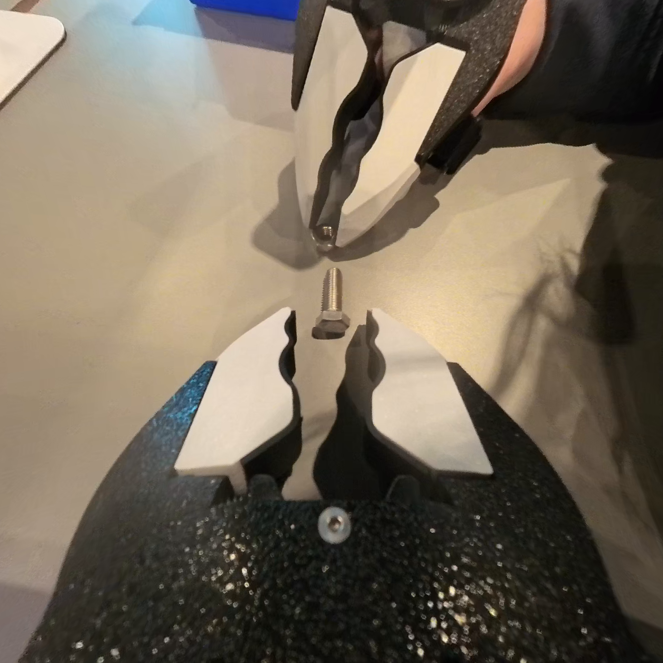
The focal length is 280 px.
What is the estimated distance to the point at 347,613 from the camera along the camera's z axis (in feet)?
0.132

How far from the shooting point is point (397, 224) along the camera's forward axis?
176 millimetres

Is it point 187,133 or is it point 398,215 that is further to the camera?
point 187,133

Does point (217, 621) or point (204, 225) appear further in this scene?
point (204, 225)

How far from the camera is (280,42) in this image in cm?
24.2

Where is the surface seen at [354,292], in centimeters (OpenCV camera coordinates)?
(1.4, -2.3, 16.2)

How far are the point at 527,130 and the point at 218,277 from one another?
238mm

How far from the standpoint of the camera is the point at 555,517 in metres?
0.055

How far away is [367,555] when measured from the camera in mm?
46

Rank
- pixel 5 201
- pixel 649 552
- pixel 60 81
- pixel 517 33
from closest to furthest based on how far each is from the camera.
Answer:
pixel 649 552, pixel 517 33, pixel 5 201, pixel 60 81

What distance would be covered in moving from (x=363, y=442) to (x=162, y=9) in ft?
1.390

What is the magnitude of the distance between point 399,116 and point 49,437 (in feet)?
0.749

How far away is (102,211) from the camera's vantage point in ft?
0.612

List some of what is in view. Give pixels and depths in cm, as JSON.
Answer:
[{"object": "beige table", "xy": [143, 215], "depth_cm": 18.5}, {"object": "white board", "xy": [21, 46], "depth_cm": 24.5}, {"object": "small steel nut", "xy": [324, 240], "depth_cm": 16.6}, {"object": "blue box", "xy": [250, 4], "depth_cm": 24.9}, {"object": "steel bolt", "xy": [330, 301], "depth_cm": 14.7}]

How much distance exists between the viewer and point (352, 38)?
12.3 cm

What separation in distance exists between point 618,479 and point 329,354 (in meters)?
0.144

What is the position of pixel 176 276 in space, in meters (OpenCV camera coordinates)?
(-0.094, -0.033, 0.169)

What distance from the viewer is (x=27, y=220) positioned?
186mm
